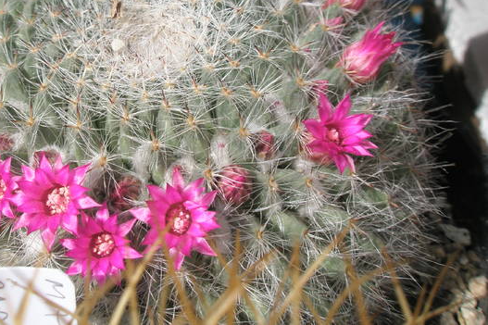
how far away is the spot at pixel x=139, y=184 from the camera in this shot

Approximately 6.8in

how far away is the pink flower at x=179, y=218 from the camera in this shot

Approximately 6.5in

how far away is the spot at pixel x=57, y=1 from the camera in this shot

Approximately 7.8in

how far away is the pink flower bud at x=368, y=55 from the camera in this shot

Approximately 7.3in

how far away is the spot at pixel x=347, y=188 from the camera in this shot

Approximately 7.1in

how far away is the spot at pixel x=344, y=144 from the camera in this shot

Approximately 6.8in

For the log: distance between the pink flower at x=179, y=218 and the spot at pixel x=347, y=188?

Approximately 1.6in

